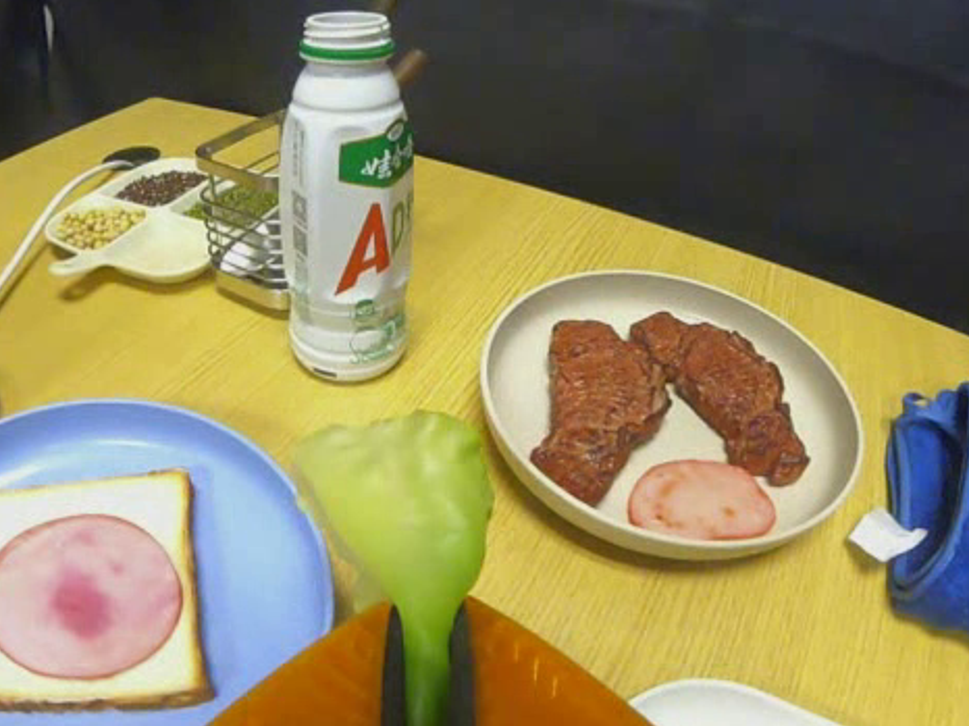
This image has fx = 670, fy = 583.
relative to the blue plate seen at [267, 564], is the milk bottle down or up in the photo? Up
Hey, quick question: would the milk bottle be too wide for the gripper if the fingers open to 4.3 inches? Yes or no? No
